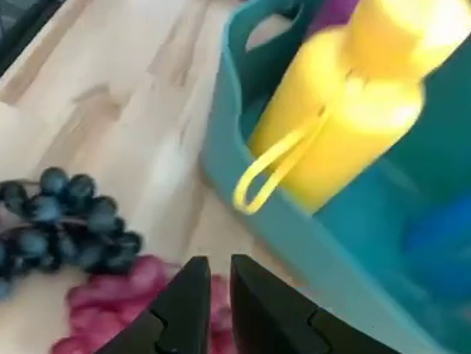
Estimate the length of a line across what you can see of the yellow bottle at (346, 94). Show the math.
Real span ≈ 6.8 cm
Edge pixels: (293, 61), (406, 131)
Span in pixels = √((406 - 293)² + (131 - 61)²) = 133 px
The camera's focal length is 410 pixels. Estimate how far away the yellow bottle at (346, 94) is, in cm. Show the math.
Distance from the camera = focal length · real span / span in pixels = 410 · 6.8 / 133 = 21.0 cm
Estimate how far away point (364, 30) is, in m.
0.182
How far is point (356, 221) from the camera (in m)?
0.342
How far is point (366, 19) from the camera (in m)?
0.179
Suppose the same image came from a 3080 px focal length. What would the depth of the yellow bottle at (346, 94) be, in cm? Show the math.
Distance from the camera = focal length · real span / span in pixels = 3080 · 6.8 / 133 = 157.5 cm
